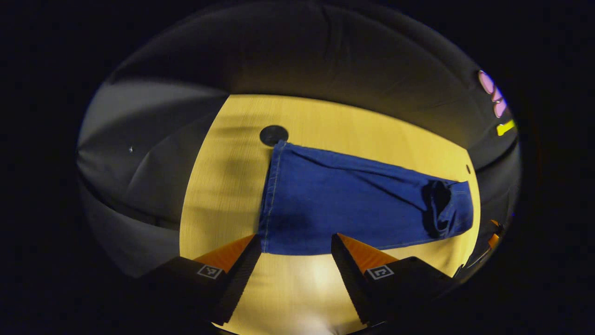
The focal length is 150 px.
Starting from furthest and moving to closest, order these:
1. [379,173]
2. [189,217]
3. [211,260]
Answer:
[379,173], [189,217], [211,260]

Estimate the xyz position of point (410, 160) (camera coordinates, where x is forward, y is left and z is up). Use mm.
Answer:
(276, -269, 26)

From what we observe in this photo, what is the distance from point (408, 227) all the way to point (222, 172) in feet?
1.18

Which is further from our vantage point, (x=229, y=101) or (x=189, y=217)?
(x=229, y=101)

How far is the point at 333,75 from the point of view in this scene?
0.20 metres

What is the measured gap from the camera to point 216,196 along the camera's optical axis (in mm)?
203

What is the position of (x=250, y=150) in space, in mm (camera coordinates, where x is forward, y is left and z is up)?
(239, 78, 38)

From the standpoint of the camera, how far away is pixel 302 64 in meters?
0.18

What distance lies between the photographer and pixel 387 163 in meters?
0.26

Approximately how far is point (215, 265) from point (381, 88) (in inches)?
14.08

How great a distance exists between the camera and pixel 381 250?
0.19 meters

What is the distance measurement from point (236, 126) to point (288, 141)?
0.11 metres

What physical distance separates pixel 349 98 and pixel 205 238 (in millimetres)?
396

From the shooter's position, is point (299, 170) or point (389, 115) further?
point (389, 115)

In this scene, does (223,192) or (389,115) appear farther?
(389,115)

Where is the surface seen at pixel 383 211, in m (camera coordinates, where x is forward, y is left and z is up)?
(0.219, -0.150, -0.081)

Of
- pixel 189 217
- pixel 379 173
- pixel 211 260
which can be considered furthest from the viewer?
pixel 379 173

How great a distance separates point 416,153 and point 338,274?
0.36 m

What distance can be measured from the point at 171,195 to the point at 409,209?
1.549 ft

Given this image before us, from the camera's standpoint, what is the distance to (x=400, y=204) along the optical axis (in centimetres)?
22.7

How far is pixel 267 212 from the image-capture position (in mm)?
198

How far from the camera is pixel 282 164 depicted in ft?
0.76

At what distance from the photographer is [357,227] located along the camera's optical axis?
0.671ft
